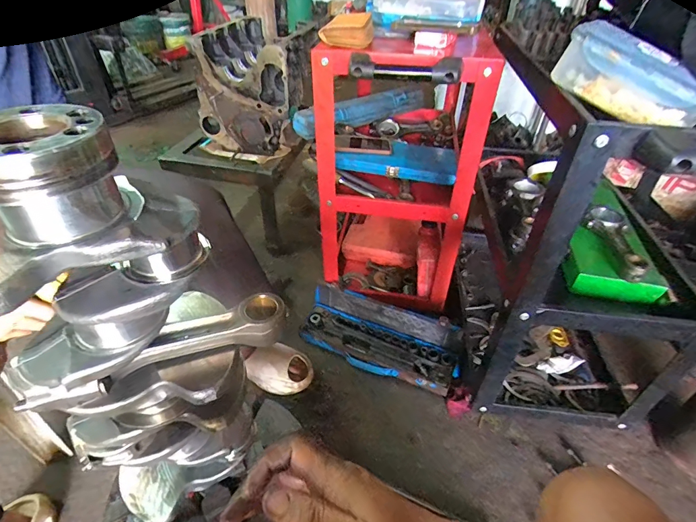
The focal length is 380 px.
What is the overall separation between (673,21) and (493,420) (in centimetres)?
80.8

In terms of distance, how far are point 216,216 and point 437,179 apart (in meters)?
0.519

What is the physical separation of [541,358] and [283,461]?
34.40 inches

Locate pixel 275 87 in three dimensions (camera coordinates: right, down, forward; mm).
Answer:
(-231, -554, 1218)

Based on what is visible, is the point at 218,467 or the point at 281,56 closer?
the point at 218,467

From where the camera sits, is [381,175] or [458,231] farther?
[381,175]

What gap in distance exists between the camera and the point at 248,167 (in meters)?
1.158

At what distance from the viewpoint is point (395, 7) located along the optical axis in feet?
2.901

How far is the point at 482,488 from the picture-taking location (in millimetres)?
807

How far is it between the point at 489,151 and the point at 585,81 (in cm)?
62.8

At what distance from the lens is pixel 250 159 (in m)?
1.239

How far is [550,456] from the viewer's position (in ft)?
2.752

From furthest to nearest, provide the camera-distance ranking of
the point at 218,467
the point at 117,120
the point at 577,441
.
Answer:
the point at 117,120 → the point at 577,441 → the point at 218,467

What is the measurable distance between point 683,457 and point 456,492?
1.632 ft

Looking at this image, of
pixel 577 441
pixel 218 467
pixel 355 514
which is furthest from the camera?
pixel 577 441

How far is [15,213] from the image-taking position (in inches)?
8.59

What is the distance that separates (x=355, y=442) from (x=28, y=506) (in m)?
0.637

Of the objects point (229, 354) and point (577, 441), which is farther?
point (577, 441)

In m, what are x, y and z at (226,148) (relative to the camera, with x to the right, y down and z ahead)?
(-0.402, -0.373, 1.260)

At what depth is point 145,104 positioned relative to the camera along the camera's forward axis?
240.0cm

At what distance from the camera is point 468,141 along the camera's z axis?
782 millimetres

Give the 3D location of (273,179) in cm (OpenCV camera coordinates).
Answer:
(-24.6, -26.8, 126.0)

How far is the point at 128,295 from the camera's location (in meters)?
0.266
